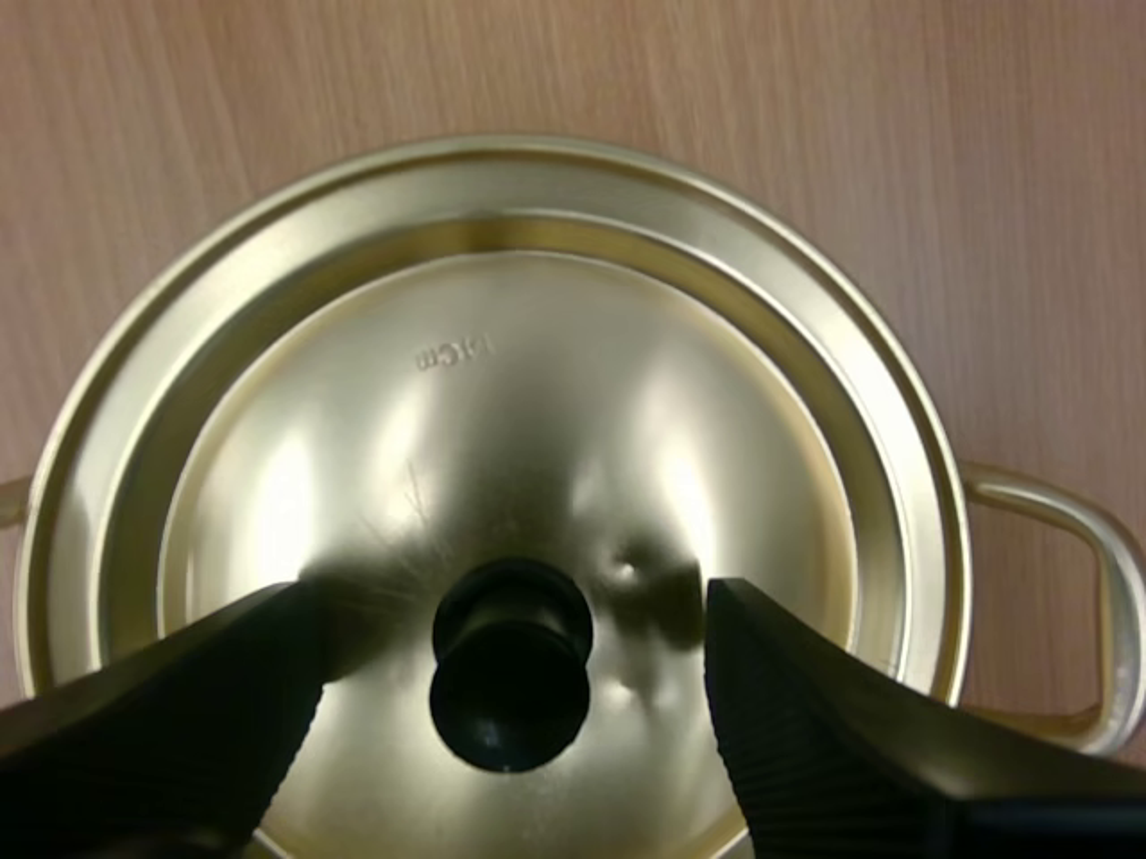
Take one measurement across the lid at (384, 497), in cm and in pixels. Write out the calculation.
True size ≈ 16.3 cm
Edges: (34, 499), (960, 495)
Apparent size = √((960 - 34)² + (499 - 495)²) = 926 px
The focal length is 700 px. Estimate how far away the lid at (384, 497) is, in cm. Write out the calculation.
Distance = focal length · true size / apparent size = 700 · 16.3 / 926 = 12.3 cm
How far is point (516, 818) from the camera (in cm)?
13.7
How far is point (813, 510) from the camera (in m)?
0.138
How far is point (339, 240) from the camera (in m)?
0.120
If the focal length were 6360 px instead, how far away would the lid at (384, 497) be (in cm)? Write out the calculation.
Distance = focal length · true size / apparent size = 6360 · 16.3 / 926 = 112.0 cm
